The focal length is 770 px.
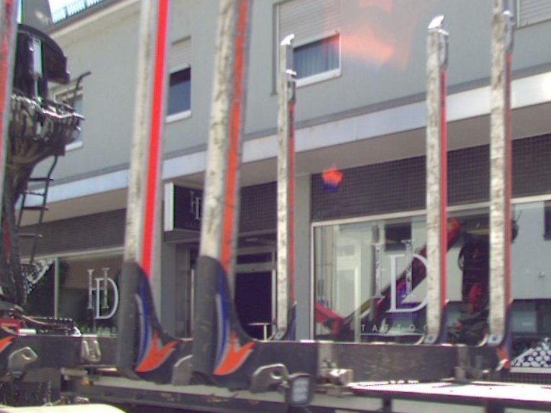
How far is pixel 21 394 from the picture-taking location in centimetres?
574

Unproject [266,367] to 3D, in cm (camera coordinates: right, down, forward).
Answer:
(-5, 89, 436)

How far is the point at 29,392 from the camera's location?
5.90 metres

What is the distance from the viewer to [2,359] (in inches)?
219

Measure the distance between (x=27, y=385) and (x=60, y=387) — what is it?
0.55 metres

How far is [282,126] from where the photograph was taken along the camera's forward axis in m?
2.66

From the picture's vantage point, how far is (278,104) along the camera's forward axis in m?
2.67

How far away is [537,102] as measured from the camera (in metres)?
4.46

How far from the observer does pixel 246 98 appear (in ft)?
8.72

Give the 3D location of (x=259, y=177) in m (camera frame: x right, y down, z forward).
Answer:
(-0.05, -0.09, 2.64)

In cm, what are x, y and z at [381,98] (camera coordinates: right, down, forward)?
(32, -31, 238)

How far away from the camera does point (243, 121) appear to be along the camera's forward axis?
266cm

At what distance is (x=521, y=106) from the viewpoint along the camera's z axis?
447cm

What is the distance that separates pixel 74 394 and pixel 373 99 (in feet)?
16.8
